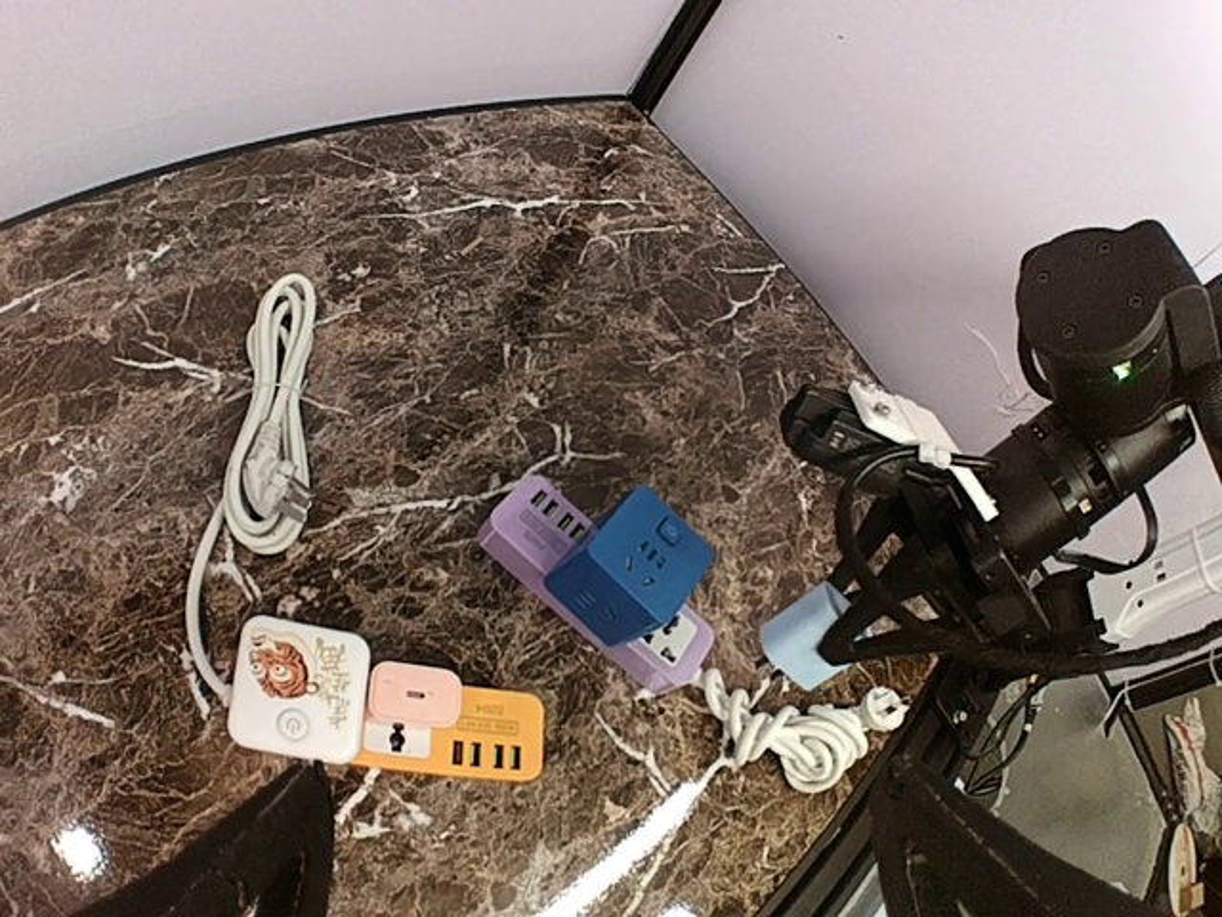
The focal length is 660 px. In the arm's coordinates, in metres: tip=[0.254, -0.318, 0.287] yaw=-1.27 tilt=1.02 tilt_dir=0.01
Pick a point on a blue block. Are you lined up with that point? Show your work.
Blue block: at (642, 564)
Where the gripper would land if lowered straight down: (390, 805)
Offset right in the picture ≈ 0.105 m
Offset up in the picture ≈ 0.127 m
Picture right, in the arm's axes = (cos(yaw), sin(yaw)) = (cos(-1.27), sin(-1.27)) = (0.296, -0.955)
Picture up, in the arm's axes = (-sin(yaw), cos(yaw)) = (0.955, 0.296)
Move = offset right × picture right + offset up × picture up = 0.105 × (0.296, -0.955) + 0.127 × (0.955, 0.296) = (0.152, -0.063) m
Goal = tip + move = (0.254, -0.318) + (0.152, -0.063) = (0.406, -0.381) m
Distance to move = √(0.152² + (-0.063)²) = 0.165 m
Lined up (within 0.02 m)? 0.165 ≥ 0.02, so no
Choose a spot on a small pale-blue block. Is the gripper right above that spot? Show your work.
Small pale-blue block: at (795, 631)
Where the gripper would land if lowered straight down: (390, 805)
Offset right in the picture ≈ 0.164 m
Offset up in the picture ≈ 0.083 m
Picture right, in the arm's axes = (cos(yaw), sin(yaw)) = (cos(-1.27), sin(-1.27)) = (0.296, -0.955)
Picture up, in the arm's axes = (-sin(yaw), cos(yaw)) = (0.955, 0.296)
Move = offset right × picture right + offset up × picture up = 0.164 × (0.296, -0.955) + 0.083 × (0.955, 0.296) = (0.128, -0.132) m
Goal = tip + move = (0.254, -0.318) + (0.128, -0.132) = (0.382, -0.450) m
Distance to move = √(0.128² + (-0.132)²) = 0.184 m
Lined up (within 0.02 m)? 0.184 ≥ 0.02, so no
